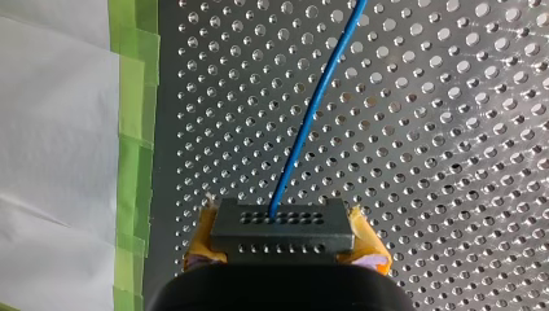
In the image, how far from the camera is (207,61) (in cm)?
34.5

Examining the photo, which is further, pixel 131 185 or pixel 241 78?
pixel 131 185

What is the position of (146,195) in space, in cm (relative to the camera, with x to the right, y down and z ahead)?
(-14.2, 3.1, 42.8)

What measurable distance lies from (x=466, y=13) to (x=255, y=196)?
0.236m

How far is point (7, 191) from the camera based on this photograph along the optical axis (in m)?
0.521

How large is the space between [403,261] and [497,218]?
0.299ft

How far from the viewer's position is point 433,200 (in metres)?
0.341

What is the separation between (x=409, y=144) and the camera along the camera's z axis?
0.327m

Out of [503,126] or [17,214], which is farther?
[17,214]

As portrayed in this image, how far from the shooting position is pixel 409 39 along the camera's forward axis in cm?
29.4

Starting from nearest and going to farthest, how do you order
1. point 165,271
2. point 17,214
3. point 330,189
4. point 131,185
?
point 330,189 < point 131,185 < point 165,271 < point 17,214

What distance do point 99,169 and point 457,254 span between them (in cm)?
38.0

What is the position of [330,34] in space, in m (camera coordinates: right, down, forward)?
(0.043, -0.104, 0.308)

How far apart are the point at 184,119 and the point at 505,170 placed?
28.4 centimetres

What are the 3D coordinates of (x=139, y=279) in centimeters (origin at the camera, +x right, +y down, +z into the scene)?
(-17.1, 14.0, 48.8)

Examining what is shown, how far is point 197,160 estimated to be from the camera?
1.286 ft

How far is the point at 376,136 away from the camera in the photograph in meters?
0.332

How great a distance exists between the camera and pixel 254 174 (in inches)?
15.02

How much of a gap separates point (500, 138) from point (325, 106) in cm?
13.9

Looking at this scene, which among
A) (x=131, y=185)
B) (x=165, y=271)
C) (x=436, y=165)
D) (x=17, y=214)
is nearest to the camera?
(x=436, y=165)

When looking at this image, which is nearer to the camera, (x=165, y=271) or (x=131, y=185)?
(x=131, y=185)

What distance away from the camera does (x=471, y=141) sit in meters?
0.313

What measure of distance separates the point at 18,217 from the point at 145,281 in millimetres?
207
